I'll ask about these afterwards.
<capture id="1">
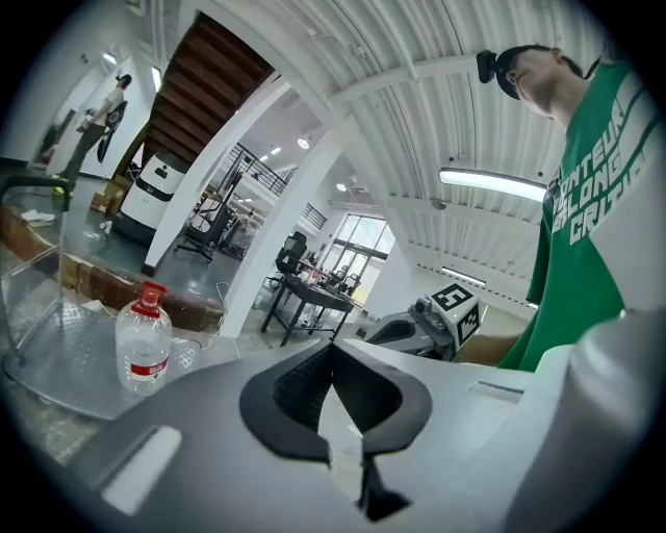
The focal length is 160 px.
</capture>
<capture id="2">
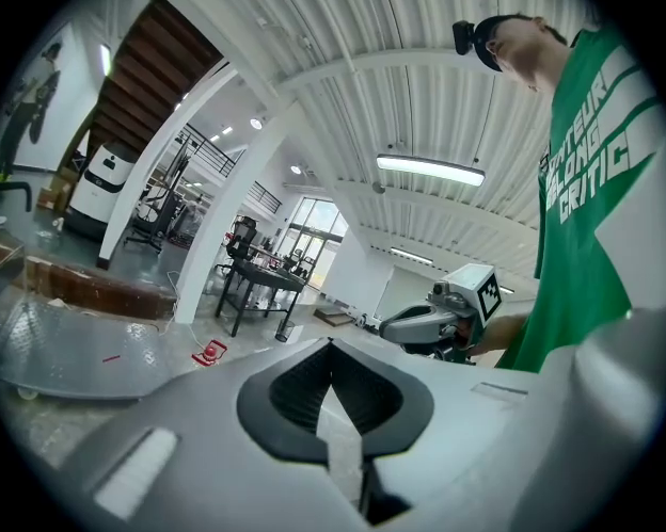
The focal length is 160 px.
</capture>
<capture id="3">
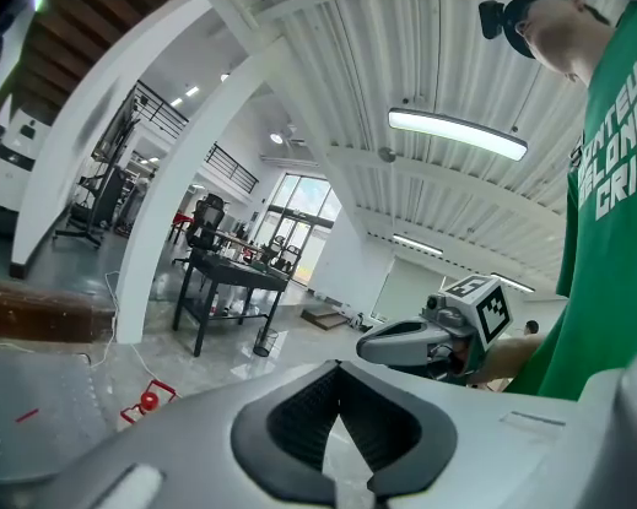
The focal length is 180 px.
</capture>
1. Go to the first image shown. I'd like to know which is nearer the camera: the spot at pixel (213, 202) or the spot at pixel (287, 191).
spot at pixel (287, 191)
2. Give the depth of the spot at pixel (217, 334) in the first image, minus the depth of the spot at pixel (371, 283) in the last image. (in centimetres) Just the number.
-325
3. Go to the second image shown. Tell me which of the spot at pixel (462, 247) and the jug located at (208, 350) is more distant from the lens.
spot at pixel (462, 247)
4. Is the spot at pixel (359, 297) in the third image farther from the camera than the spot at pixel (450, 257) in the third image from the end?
yes
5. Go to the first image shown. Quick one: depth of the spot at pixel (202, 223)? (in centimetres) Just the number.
257
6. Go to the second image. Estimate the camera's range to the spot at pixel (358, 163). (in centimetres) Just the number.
222
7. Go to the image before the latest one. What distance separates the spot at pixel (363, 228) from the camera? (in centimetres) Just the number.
451
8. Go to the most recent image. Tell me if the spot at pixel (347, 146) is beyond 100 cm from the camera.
yes
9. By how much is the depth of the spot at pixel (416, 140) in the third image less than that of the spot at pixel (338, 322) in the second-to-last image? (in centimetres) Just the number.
252
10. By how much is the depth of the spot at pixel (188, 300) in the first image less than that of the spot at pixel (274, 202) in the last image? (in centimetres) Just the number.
456
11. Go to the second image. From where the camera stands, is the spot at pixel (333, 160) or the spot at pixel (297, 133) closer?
spot at pixel (297, 133)
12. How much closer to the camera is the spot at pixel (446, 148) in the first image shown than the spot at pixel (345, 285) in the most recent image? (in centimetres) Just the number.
347
